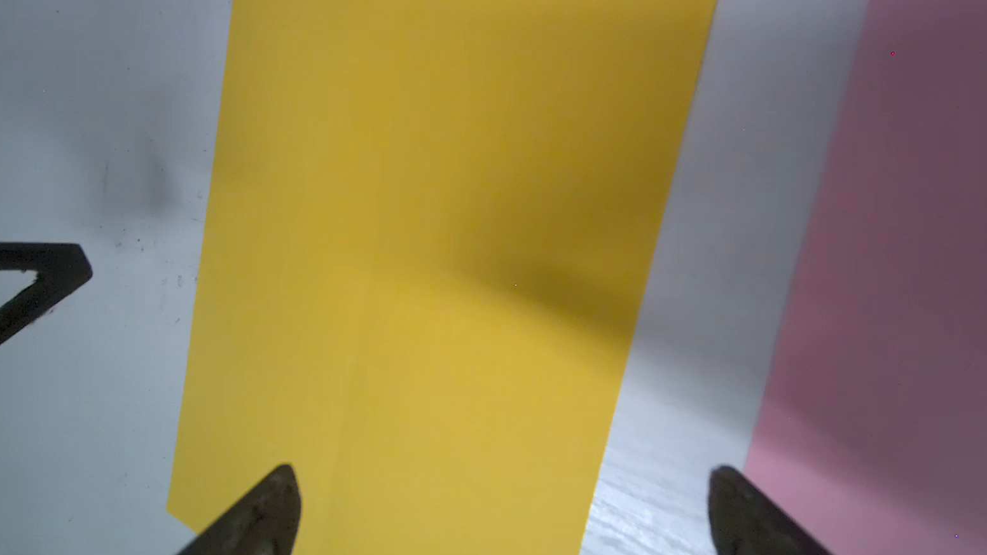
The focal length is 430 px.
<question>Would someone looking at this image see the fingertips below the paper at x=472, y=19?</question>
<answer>Yes.</answer>
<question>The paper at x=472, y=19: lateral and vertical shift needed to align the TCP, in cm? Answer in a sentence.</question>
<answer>Correction is 1.0 cm left and 8.7 cm up.</answer>
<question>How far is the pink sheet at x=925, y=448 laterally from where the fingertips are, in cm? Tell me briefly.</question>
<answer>For the pink sheet: 10.7 cm right.</answer>
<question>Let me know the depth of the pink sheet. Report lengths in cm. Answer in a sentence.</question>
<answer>I'd estimate 10.7 cm.</answer>
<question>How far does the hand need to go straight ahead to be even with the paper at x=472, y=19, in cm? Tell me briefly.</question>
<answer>11.1 cm more.</answer>
